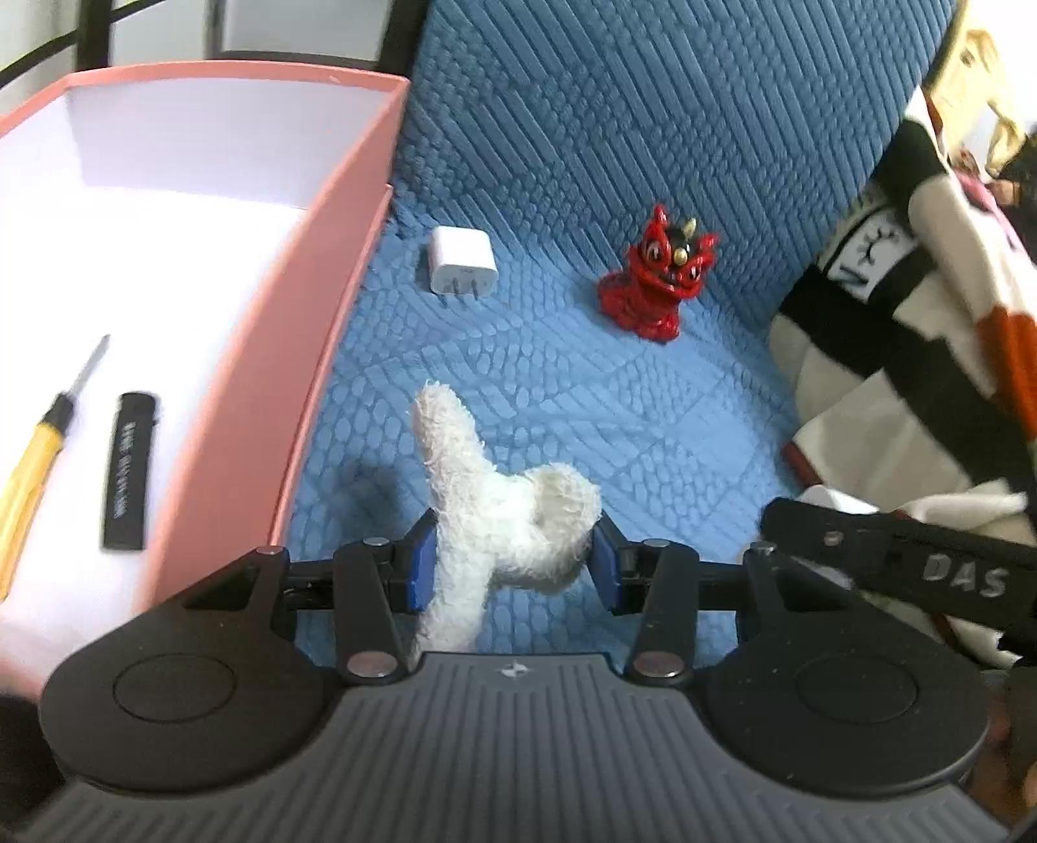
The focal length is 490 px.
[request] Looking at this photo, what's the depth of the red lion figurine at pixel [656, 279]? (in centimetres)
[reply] ~31.4 centimetres
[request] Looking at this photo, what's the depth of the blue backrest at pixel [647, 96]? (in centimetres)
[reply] ~27.4 centimetres
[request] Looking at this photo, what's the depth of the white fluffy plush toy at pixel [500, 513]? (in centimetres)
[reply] ~14.3 centimetres
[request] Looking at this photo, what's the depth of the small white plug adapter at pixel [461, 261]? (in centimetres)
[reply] ~30.5 centimetres
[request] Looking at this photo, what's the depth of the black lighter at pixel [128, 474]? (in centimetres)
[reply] ~17.4 centimetres
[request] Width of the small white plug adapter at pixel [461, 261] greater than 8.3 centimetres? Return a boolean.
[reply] False
